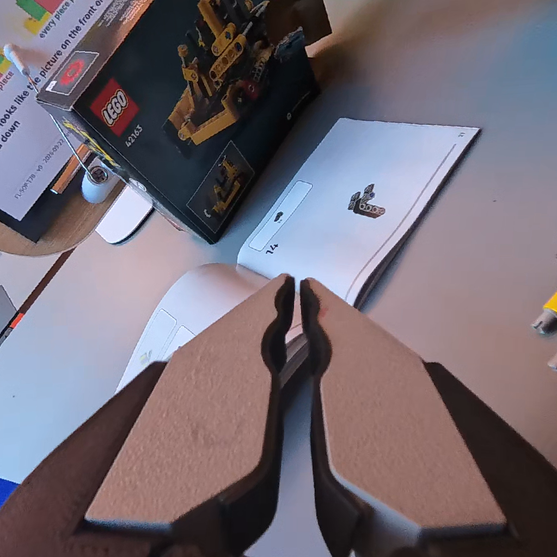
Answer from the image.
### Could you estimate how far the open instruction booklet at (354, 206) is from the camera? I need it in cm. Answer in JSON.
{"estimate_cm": 25.1}

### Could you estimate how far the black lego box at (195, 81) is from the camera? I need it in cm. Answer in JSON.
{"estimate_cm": 26.8}

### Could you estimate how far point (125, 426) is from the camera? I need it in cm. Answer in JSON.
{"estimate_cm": 7.9}

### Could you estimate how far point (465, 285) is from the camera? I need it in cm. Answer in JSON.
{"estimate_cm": 18.8}

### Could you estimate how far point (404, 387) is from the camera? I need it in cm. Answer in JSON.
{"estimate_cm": 8.6}

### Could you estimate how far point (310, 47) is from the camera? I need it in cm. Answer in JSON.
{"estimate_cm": 38.9}

